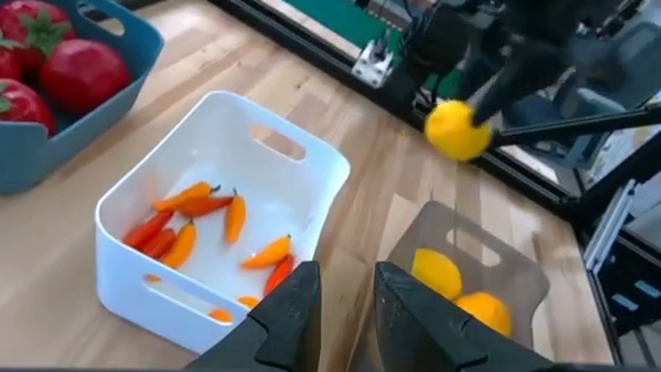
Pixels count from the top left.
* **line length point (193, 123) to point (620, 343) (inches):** 22.6
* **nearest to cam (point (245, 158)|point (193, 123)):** point (193, 123)
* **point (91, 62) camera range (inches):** 13.8
